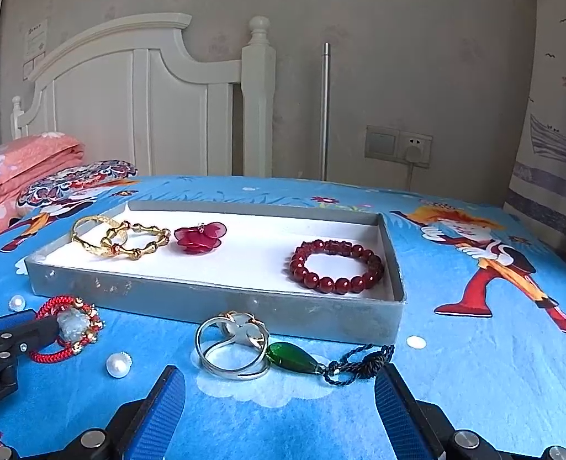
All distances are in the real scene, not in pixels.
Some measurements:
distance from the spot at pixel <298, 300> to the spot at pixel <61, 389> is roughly 14.6 cm
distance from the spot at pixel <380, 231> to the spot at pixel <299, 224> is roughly 8.3 cm
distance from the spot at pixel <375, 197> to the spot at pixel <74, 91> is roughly 130.7 cm
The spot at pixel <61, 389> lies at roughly 14.4 cm from the camera.
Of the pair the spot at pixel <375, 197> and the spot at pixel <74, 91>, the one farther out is the spot at pixel <74, 91>.
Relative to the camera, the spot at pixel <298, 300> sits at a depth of 18.7 cm.
